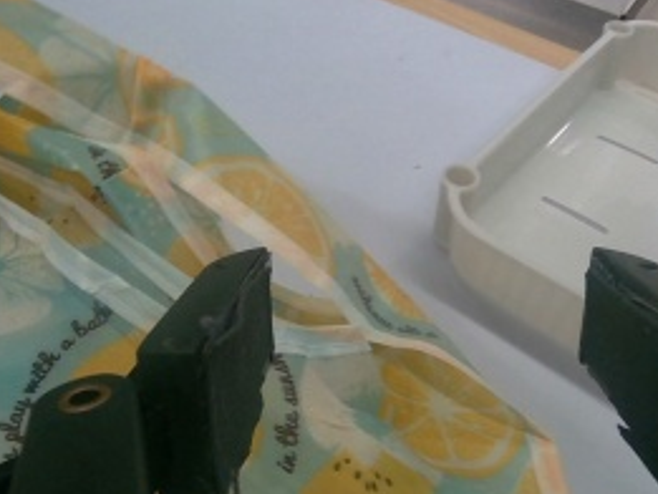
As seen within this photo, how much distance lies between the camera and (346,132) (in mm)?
306

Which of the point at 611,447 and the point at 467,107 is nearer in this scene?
the point at 611,447

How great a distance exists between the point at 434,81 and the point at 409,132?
2.03 inches

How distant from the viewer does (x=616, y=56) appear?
306 mm

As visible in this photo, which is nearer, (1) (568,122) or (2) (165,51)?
(1) (568,122)

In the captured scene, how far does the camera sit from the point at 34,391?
135mm

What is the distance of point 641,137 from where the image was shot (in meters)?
0.290

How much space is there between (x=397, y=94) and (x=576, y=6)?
4.740ft

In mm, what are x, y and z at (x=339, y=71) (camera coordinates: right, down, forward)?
(7, -109, 343)

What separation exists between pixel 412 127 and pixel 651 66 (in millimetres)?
149

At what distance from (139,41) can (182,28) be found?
0.029m

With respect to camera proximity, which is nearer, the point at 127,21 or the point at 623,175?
the point at 623,175

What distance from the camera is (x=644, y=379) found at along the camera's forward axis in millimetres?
75

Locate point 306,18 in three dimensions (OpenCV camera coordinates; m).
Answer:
(-0.015, -0.158, 0.384)

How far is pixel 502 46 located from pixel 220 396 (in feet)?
1.213

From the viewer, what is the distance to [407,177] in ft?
0.926

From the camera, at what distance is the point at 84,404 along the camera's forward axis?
6.6 cm

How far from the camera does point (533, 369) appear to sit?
211mm

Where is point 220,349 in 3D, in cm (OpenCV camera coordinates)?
(-1.3, 1.3, 6.9)

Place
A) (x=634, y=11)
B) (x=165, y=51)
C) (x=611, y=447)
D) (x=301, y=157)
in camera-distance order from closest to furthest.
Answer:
(x=611, y=447), (x=301, y=157), (x=165, y=51), (x=634, y=11)

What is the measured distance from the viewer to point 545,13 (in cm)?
153.6

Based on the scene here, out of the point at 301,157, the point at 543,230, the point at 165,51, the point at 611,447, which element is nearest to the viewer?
the point at 611,447

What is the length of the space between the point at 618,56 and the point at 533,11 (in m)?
1.436
